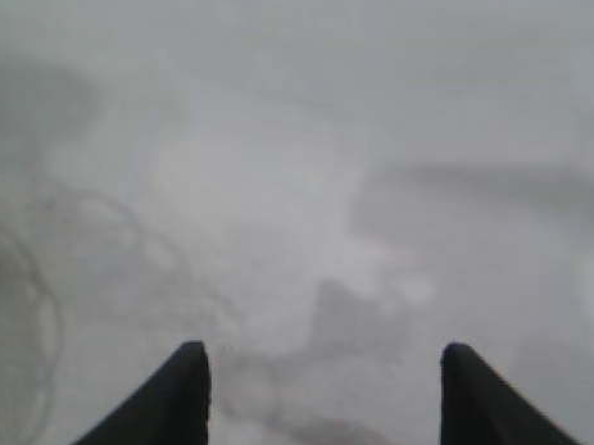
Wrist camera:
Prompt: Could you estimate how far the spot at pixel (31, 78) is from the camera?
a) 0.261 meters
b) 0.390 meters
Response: a

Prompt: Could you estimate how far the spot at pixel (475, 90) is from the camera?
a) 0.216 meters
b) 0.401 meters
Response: a

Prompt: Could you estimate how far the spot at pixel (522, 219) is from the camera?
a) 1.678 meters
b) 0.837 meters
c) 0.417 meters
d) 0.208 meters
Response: d

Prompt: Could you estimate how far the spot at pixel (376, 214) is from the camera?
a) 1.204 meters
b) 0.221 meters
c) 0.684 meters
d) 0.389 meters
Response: b

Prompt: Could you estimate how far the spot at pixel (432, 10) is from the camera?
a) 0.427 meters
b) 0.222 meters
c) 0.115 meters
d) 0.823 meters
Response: b

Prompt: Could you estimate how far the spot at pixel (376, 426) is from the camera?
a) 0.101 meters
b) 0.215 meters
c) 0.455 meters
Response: b

